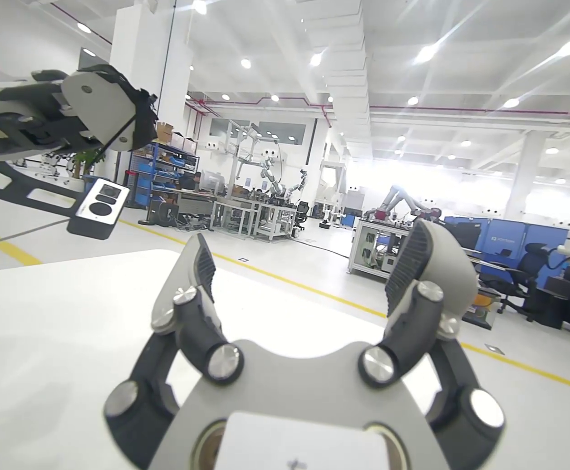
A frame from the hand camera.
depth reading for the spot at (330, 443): 0.04m
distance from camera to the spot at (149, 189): 4.11m
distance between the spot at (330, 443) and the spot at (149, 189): 4.92m
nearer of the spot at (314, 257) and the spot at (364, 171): the spot at (314, 257)
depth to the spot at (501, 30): 2.83m
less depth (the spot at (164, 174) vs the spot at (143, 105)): the spot at (143, 105)
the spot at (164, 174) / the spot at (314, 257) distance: 3.48m
